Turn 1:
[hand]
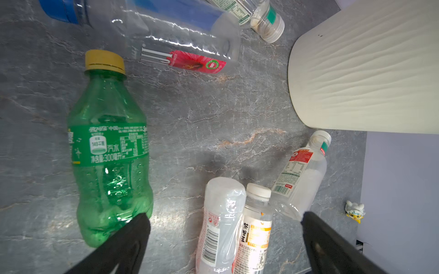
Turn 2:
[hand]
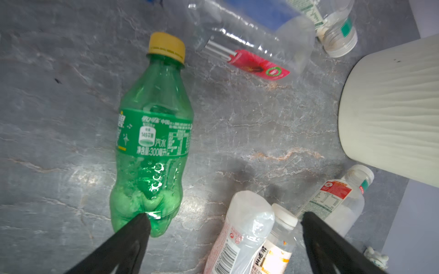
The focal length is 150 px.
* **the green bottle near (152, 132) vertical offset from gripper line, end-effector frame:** up by 3.7 centimeters
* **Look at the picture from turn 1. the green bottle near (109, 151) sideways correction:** left by 9.1 centimeters
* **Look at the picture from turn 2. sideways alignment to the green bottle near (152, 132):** left by 5.1 centimeters
